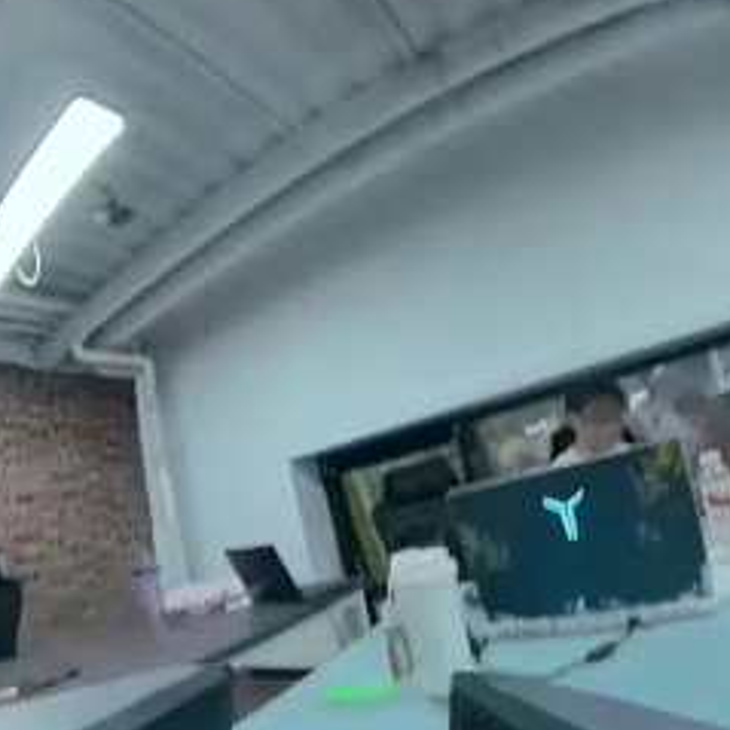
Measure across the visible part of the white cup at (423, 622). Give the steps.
True size ≈ 9.0 cm
Opposite edges: (390, 629), (465, 615)
Size in pixels = √((465 - 390)² + (629 - 615)²) = 76 px
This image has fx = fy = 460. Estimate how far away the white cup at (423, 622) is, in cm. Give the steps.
Distance from the camera = focal length × true size / size in pixels = 460 × 9.0 / 76 = 54.5 cm
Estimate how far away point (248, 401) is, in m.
2.523
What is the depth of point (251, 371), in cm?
252.5
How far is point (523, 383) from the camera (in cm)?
184.3
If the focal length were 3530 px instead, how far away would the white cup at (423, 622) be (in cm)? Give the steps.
Distance from the camera = focal length × true size / size in pixels = 3530 × 9.0 / 76 = 418.0 cm
